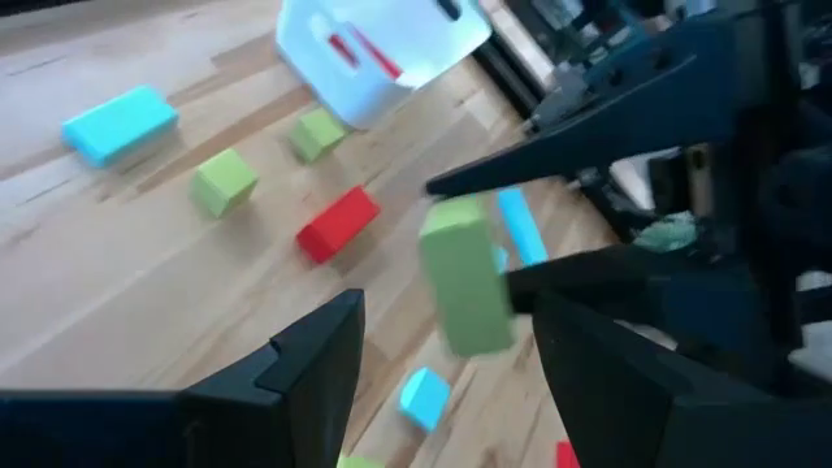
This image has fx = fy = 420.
Q1. The yellow-green block at (319, 131) stays put; if you carried the green block at (458, 246) there, would you move it right or left across the image?
[A] left
[B] right
A1. [A] left

Q2. Is the green block at (458, 246) at a larger or smaller distance from the camera than the yellow-green block at (319, 131)? Pick farther or closer.
[A] closer
[B] farther
A2. [A] closer

Q3. in the photo, does the yellow-green block at (319, 131) have to go down or up to get to the green block at (458, 246)?
[A] down
[B] up
A3. [A] down

